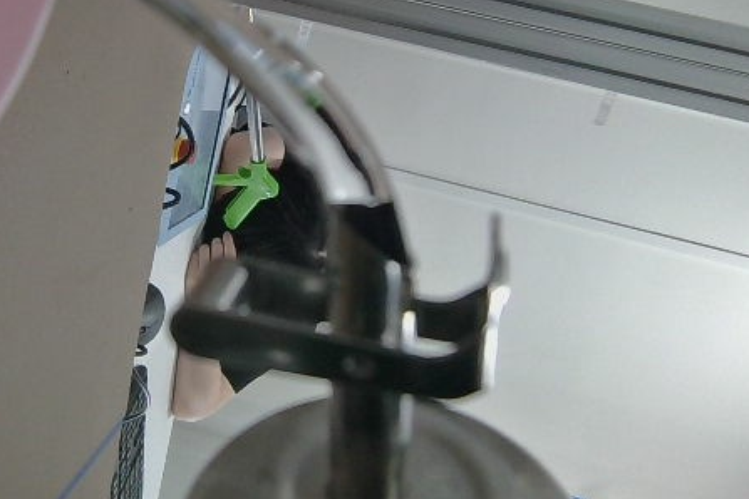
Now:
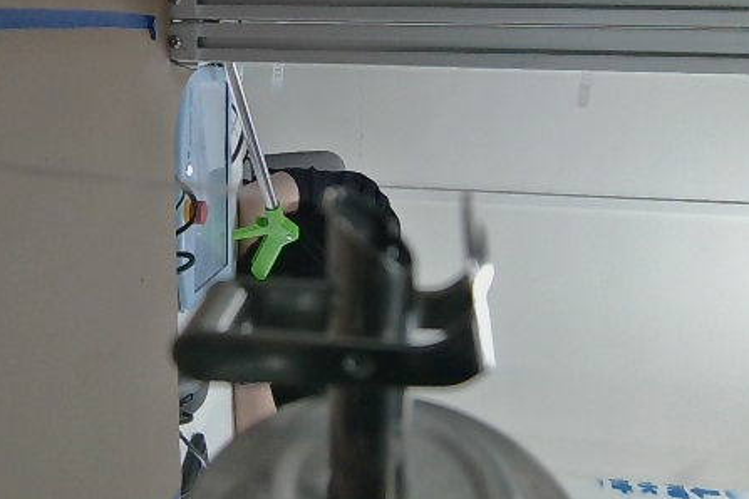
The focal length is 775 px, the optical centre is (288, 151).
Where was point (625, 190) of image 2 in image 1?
[596, 210]
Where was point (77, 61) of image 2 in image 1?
out of view
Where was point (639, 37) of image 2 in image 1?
[670, 69]
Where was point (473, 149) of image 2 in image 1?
[458, 142]
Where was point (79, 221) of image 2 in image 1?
[85, 141]
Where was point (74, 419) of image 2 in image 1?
[43, 334]
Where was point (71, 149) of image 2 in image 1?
[91, 67]
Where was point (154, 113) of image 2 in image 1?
[174, 45]
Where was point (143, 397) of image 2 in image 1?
[108, 324]
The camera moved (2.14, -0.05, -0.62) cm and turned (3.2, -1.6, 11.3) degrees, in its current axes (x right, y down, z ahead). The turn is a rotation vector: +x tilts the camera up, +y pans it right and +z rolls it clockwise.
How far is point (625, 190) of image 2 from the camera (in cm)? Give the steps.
In image 1: (596, 210)
Lens distortion: small
Corrected for the turn = (596, 210) rotated by (-3.2, 1.6, -11.3) degrees = (632, 190)
Parallax in x = 632 - 625 = 7 px, too small to triangulate
Depth ~ 246.5 cm
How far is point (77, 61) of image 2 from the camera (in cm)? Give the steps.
In image 1: out of view, so can't triangulate
Depth ~ 44.4 cm
